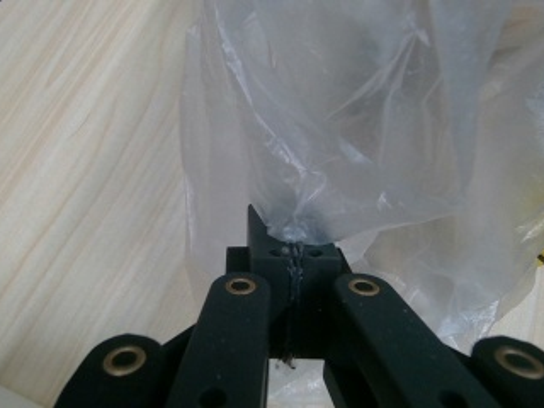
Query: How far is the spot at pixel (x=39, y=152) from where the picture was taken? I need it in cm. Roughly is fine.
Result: approx. 22 cm
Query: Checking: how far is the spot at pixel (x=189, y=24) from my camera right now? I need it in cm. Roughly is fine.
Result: approx. 25 cm
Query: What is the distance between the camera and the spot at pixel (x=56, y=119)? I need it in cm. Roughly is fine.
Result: approx. 22 cm
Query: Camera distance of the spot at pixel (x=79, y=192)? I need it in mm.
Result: approx. 209 mm
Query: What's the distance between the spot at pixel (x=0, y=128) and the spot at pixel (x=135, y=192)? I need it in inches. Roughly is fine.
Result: approx. 4 in
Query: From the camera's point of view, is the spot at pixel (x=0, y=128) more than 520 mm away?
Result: no
